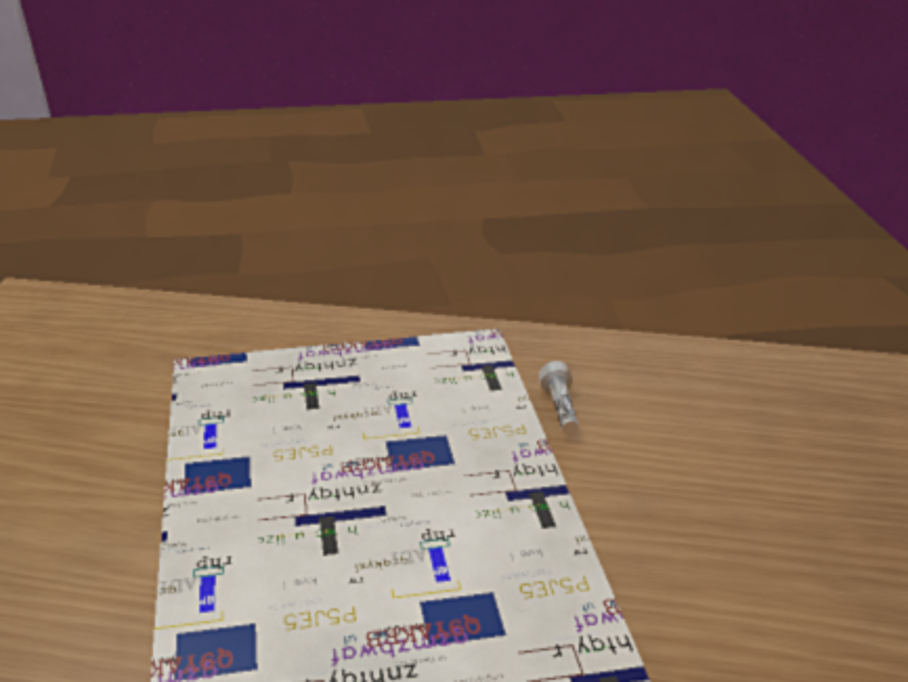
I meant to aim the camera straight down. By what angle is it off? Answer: 54 degrees
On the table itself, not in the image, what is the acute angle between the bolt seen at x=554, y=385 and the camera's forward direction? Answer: 7 degrees
